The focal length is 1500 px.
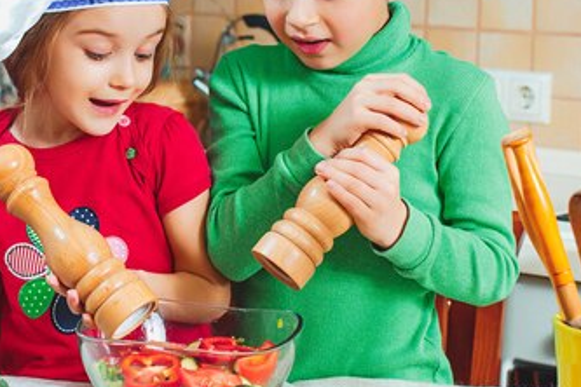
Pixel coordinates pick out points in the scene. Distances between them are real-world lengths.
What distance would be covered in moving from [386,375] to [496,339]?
290mm

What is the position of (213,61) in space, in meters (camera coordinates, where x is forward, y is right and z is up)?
(2.90, -0.15, 0.26)

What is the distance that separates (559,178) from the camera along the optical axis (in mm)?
2401

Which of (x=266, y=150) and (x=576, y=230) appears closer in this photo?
(x=576, y=230)

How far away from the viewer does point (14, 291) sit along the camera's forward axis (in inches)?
60.1

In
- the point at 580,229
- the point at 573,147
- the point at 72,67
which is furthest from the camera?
the point at 573,147

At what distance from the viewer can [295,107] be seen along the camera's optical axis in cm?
150

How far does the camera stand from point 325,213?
1.26 m

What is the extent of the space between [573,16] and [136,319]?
1.43 m

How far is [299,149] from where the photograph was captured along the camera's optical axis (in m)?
1.36

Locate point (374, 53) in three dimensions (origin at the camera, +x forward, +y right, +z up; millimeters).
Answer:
(1459, 81, 136)

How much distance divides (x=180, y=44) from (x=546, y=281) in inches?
42.3

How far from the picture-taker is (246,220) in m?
1.41

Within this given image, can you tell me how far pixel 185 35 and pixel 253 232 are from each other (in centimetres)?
154

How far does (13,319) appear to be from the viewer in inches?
61.1

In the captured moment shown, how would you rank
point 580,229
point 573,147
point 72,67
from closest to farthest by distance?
point 580,229 → point 72,67 → point 573,147

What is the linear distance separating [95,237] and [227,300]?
29 centimetres

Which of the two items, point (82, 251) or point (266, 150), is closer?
point (82, 251)

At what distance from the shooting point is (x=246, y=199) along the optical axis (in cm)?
142

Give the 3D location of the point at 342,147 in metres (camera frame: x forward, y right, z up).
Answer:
(1.34, 0.05, 0.04)

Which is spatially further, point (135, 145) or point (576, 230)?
point (135, 145)

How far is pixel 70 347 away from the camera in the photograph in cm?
152

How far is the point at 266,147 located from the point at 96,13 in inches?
9.7
